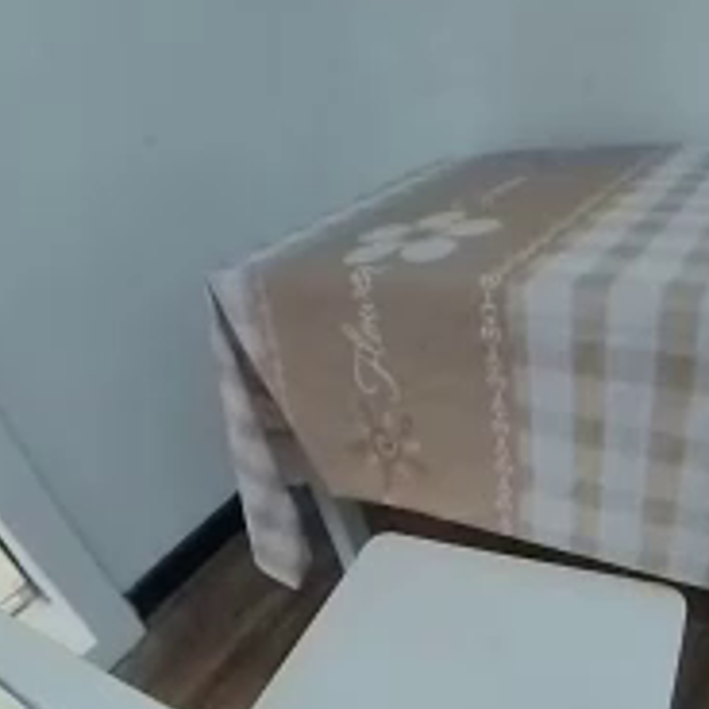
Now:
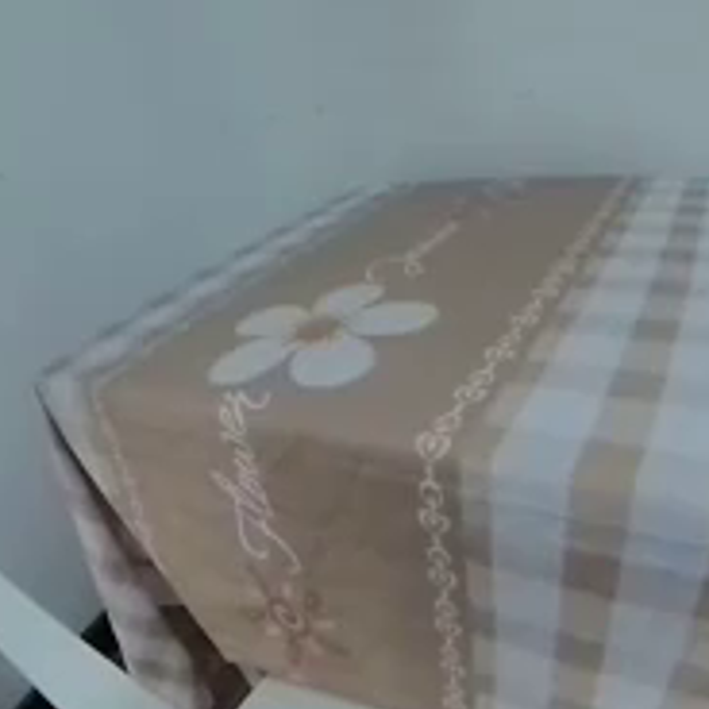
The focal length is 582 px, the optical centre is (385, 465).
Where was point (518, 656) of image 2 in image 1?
[549, 446]
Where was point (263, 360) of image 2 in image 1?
[381, 251]
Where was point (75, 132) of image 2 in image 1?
[214, 108]
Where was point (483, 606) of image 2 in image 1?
[524, 402]
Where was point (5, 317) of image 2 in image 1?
[155, 254]
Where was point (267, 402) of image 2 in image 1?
[386, 269]
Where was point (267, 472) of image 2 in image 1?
[382, 316]
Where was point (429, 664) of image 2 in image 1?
[487, 466]
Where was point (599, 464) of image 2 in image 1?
[590, 284]
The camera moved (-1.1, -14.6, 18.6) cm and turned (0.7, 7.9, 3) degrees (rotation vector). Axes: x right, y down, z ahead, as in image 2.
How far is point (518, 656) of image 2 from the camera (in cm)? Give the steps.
Same point in image 1: (549, 446)
Lens distortion: too large to triangulate
Estimated depth ~ 37.2 cm
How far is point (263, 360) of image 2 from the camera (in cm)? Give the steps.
Same point in image 1: (381, 251)
Lens distortion: too large to triangulate
Estimated depth ~ 43.1 cm
